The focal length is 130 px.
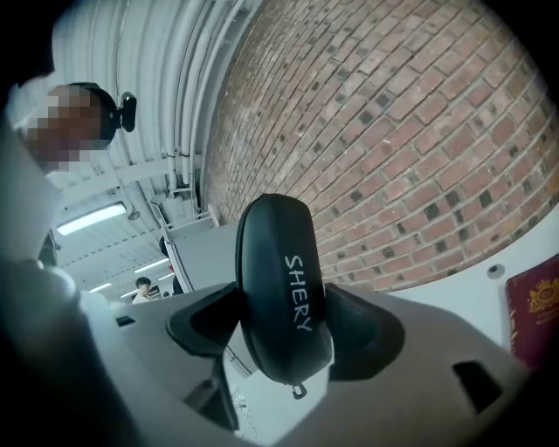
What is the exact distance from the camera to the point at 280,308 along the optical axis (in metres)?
0.085

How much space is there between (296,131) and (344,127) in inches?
8.30

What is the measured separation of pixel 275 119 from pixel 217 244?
841 mm

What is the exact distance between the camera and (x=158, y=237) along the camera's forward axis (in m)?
2.538

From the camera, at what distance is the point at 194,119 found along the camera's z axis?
2.930 feet

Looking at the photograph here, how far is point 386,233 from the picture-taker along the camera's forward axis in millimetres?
380

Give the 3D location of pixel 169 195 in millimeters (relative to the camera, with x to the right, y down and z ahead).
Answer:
(-1771, -410, 1720)

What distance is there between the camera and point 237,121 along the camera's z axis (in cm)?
76.7

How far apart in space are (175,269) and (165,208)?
1.798m

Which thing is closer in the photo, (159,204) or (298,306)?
(298,306)

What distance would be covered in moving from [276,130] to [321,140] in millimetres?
258

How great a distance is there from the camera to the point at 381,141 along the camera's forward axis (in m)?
0.308

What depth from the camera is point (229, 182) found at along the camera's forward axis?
1.098m

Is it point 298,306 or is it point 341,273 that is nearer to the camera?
point 298,306

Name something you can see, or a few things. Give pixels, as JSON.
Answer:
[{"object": "red booklet", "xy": [534, 306]}, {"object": "black glasses case", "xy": [279, 263]}]

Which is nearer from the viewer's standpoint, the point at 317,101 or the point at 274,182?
the point at 317,101

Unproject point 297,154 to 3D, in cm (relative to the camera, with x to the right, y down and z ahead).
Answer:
(7.3, -28.9, 54.0)

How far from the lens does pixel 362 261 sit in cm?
46.9
